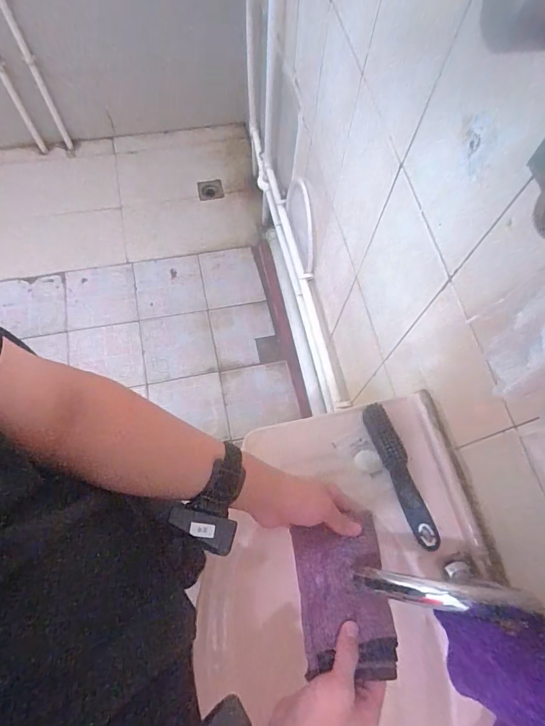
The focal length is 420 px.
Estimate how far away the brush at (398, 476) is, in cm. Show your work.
Edges: (369, 405), (435, 550)
Real size across the line of sight ≈ 23.3 cm
Size in the image = √((435 − 369)² + (550 − 405)²) = 159 px
Distance from the camera = focal length × real size / size in the image = 420 × 23.3 / 159 = 61.5 cm
